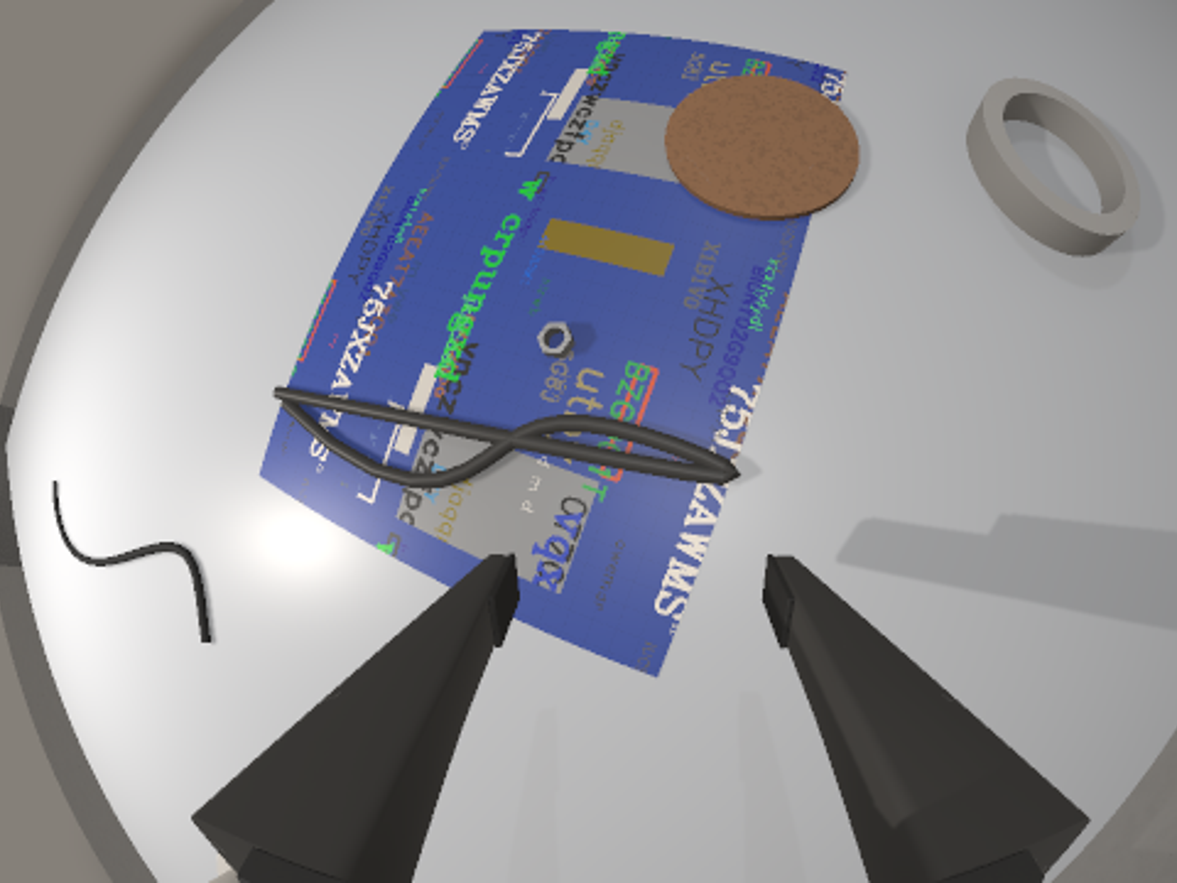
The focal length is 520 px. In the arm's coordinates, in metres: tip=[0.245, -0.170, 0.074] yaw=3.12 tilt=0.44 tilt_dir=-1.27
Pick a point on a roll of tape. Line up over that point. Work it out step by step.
Roll of tape: pixel (1026, 192)
Spot straight below the gripper: (665, 560)
Error right in the image ≈ 0.166 m
Error up in the image ≈ 0.150 m
Image right, in the arm's axes = (cos(yaw), sin(yaw)) = (cos(3.12), sin(3.12)) = (-1.000, 0.022)
Image up, in the arm's axes = (-sin(yaw), cos(yaw)) = (-0.022, -1.000)
Move = error right · image right + error up · image up = 0.166 · (-1.000, 0.022) + 0.150 · (-0.022, -1.000) = (-0.169, -0.146) m
New position = tip + move = (0.245, -0.170) + (-0.169, -0.146) = (0.076, -0.316) m
Distance to move = √((-0.169)² + (-0.146)²) = 0.223 m
Already lined up (within 0.02 m)? 0.223 ≥ 0.02, so no
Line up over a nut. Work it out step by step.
Nut: pixel (560, 349)
Spot straight below the gripper: (665, 560)
Error right in the image ≈ -0.041 m
Error up in the image ≈ 0.082 m
Image right, in the arm's axes = (cos(yaw), sin(yaw)) = (cos(3.12), sin(3.12)) = (-1.000, 0.022)
Image up, in the arm's axes = (-sin(yaw), cos(yaw)) = (-0.022, -1.000)
Move = error right · image right + error up · image up = -0.041 · (-1.000, 0.022) + 0.082 · (-0.022, -1.000) = (0.039, -0.083) m
New position = tip + move = (0.245, -0.170) + (0.039, -0.083) = (0.284, -0.253) m
Distance to move = √(0.039² + (-0.083)²) = 0.092 m
Already lined up (within 0.02 m)? 0.092 ≥ 0.02, so no
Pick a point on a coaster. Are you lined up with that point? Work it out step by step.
Coaster: pixel (761, 148)
Spot straight below the gripper: (665, 560)
Error right in the image ≈ 0.046 m
Error up in the image ≈ 0.178 m
Image right, in the arm's axes = (cos(yaw), sin(yaw)) = (cos(3.12), sin(3.12)) = (-1.000, 0.022)
Image up, in the arm's axes = (-sin(yaw), cos(yaw)) = (-0.022, -1.000)
Move = error right · image right + error up · image up = 0.046 · (-1.000, 0.022) + 0.178 · (-0.022, -1.000) = (-0.050, -0.177) m
New position = tip + move = (0.245, -0.170) + (-0.050, -0.177) = (0.195, -0.347) m
Distance to move = √((-0.050)² + (-0.177)²) = 0.184 m
Lined up (within 0.02 m)? 0.184 ≥ 0.02, so no
